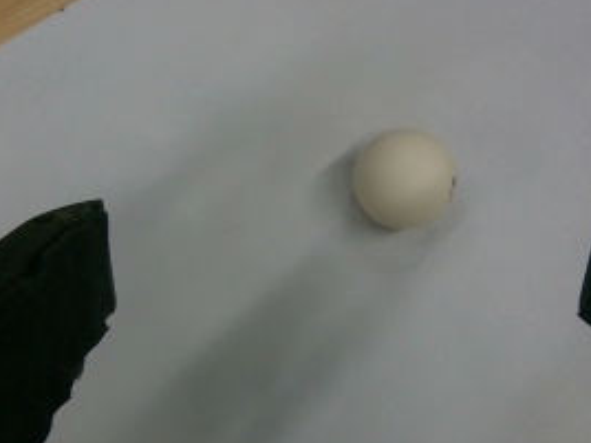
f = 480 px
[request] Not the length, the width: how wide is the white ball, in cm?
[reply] 3.8 centimetres
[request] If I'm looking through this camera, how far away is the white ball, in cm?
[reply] 17.7 centimetres
